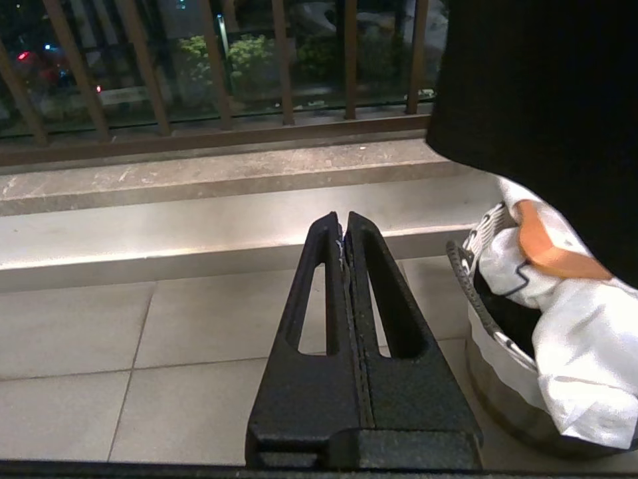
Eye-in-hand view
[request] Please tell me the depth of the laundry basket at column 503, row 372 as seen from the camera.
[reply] 54.4 centimeters
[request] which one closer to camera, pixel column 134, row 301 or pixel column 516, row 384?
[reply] pixel column 516, row 384
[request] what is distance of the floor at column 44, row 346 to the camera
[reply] 90.3 centimeters
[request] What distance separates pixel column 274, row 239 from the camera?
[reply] 97.5 centimeters
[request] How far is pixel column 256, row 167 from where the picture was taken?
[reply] 87.0 centimeters
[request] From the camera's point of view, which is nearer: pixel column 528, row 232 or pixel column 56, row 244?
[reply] pixel column 528, row 232
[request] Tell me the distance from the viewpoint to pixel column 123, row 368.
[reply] 85.3 centimeters
